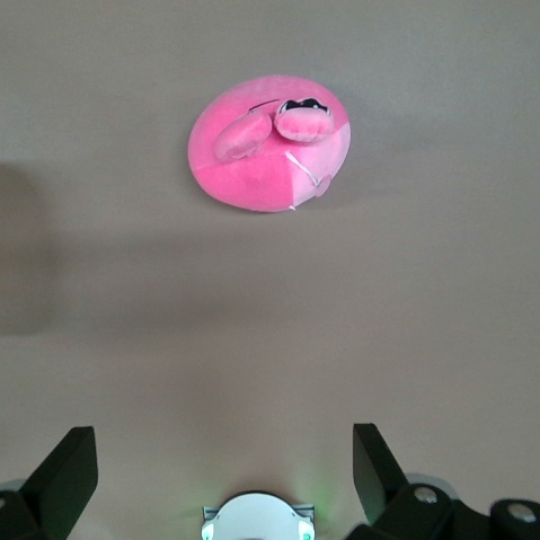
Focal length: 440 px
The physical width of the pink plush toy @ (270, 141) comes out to 18.2 centimeters.
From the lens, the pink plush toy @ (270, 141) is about 42.7 centimeters away.
